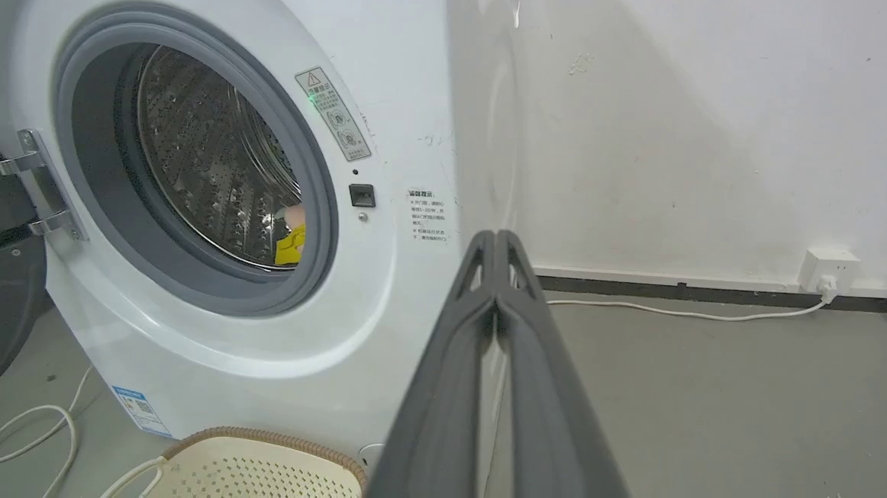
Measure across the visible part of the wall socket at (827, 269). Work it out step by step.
Real size ≈ 11.3 cm
Endpoints: (801, 269), (857, 271)
Size in pixels = √((857 − 801)² + (271 − 269)²) = 56 px
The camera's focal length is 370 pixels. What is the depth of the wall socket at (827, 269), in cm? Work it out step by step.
Depth = focal length × real size ÷ size in pixels = 370 × 11.3 ÷ 56 = 74.7 cm
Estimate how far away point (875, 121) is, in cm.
68.7
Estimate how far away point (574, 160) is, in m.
0.813
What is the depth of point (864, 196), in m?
0.746
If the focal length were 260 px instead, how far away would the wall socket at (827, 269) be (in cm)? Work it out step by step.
Depth = focal length × real size ÷ size in pixels = 260 × 11.3 ÷ 56 = 52.5 cm
